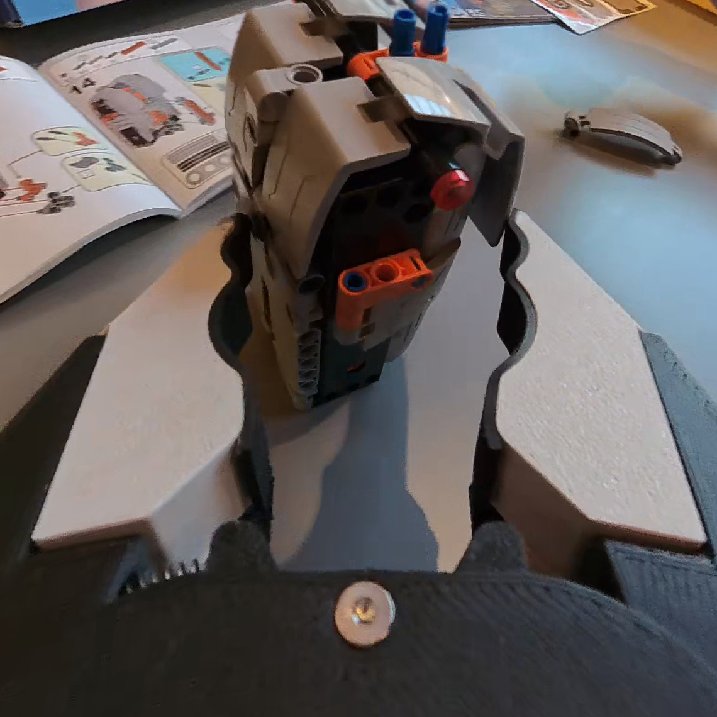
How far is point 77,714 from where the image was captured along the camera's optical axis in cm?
5.2

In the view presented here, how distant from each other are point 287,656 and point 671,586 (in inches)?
1.63

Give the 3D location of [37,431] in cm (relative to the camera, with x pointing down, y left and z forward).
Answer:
(0.9, 4.6, 7.9)

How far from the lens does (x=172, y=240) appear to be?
8.21 inches

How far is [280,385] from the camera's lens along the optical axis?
7.38 inches

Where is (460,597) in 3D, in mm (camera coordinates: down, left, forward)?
(23, -11, 57)

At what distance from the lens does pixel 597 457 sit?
0.072m

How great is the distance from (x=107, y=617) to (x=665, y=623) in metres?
0.057

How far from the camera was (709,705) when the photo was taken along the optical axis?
50 millimetres

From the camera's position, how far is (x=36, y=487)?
0.073 metres

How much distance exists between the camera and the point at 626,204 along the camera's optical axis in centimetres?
26.2

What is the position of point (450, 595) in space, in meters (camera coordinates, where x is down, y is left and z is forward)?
(0.023, -0.010, 0.057)

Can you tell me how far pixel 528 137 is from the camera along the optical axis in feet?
0.912

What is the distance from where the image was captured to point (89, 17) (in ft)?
0.877
